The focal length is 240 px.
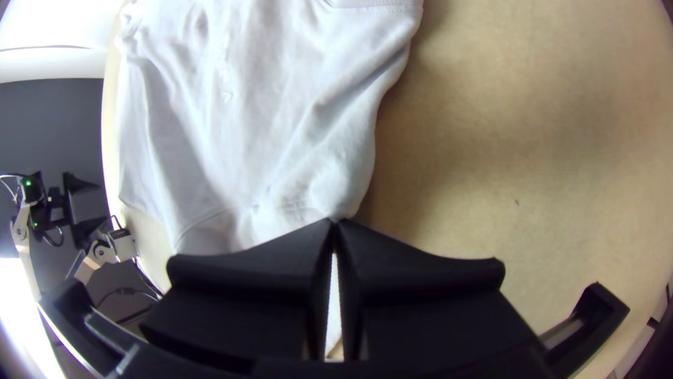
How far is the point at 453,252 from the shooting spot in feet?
0.413

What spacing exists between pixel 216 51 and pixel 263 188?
12.7 centimetres

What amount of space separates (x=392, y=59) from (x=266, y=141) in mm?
98

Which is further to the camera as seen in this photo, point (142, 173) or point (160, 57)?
point (142, 173)

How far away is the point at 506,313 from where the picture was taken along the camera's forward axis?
0.030 metres

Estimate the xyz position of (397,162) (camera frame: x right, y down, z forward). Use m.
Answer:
(0.036, 0.001, 0.136)

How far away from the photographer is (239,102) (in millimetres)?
163

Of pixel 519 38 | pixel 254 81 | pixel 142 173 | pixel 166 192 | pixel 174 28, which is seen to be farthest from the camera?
pixel 142 173

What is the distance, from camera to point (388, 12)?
4.63 inches

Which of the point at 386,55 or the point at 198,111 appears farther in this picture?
the point at 198,111

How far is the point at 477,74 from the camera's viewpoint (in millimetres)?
110

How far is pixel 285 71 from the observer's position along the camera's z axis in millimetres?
150

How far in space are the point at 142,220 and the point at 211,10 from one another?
377mm

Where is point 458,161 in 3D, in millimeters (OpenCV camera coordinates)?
(68, 1, 121)

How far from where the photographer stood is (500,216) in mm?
112

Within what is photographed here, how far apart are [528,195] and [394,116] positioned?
94 mm

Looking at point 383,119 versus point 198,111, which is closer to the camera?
point 383,119

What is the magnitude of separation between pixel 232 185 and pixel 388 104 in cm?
13.4

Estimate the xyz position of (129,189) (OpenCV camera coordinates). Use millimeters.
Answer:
(-391, 55, 331)

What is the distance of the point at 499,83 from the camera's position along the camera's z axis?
0.346 ft

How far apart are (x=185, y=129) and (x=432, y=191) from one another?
226 mm

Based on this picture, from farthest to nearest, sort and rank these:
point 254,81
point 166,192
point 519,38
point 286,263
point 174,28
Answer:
point 174,28
point 166,192
point 254,81
point 519,38
point 286,263

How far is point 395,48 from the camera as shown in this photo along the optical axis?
4.59 inches
